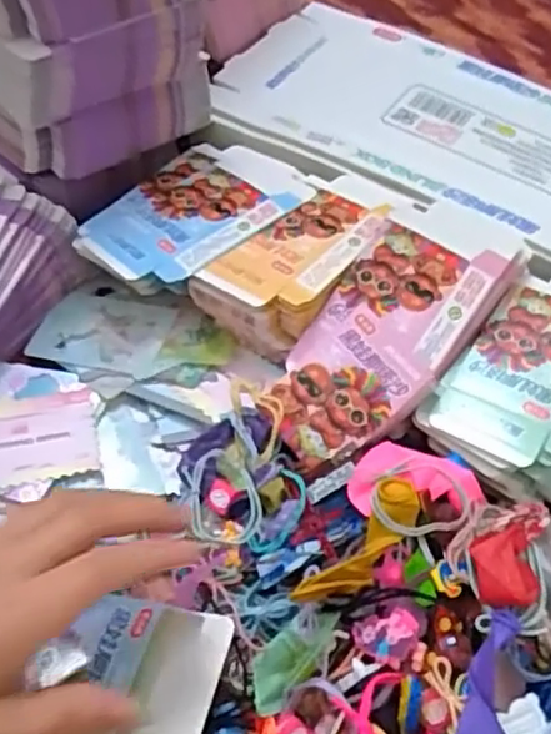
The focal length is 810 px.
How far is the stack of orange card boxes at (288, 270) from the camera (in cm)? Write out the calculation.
Edge pixels: (366, 181), (241, 343)
Physical size ~ 14.1 cm
Apparent size = sqrt((366 - 241)**2 + (343 - 181)**2) = 205 px
Depth = focal length * physical size / apparent size = 810 * 14.1 / 205 = 55.7 cm
